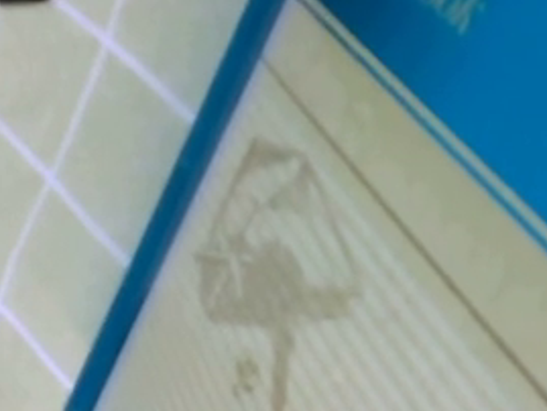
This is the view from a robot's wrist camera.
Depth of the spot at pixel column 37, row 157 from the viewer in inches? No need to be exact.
13
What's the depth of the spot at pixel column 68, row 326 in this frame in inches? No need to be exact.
12
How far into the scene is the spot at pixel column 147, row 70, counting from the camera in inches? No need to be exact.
12
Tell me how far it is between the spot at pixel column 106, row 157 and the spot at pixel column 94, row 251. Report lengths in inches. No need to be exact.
1
